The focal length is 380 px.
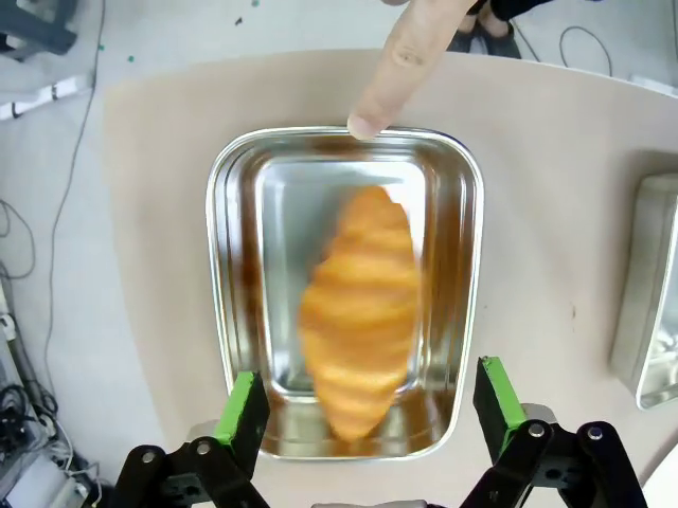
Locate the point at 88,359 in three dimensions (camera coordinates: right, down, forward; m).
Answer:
(-0.979, 0.389, 1.246)

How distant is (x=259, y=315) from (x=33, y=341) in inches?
64.01

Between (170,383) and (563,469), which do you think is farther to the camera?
(170,383)

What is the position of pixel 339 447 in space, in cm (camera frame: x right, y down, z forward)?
(0.0, 11.6, 21.8)

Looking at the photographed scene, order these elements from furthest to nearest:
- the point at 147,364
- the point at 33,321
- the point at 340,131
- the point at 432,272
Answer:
the point at 33,321, the point at 147,364, the point at 432,272, the point at 340,131

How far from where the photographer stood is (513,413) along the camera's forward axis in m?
0.100

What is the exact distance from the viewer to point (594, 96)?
0.673 ft

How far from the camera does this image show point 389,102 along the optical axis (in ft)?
0.469

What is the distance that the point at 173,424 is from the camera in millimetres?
270

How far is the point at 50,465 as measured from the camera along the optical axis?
1.239 m

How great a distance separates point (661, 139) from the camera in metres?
0.210

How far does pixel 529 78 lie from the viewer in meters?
0.204

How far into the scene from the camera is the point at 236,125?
214 millimetres

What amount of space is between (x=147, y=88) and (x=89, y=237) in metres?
1.176

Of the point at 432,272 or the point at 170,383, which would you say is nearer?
the point at 432,272

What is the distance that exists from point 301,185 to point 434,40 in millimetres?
125

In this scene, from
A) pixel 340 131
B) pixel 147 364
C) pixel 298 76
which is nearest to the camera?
pixel 340 131

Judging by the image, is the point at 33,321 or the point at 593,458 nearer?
the point at 593,458

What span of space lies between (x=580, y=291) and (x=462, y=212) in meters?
0.133

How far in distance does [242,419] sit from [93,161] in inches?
50.59

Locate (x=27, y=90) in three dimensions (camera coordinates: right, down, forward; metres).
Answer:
(-1.147, -0.623, 0.972)

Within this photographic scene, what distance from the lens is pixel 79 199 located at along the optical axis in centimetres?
109.2

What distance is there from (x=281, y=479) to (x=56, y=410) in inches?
67.15
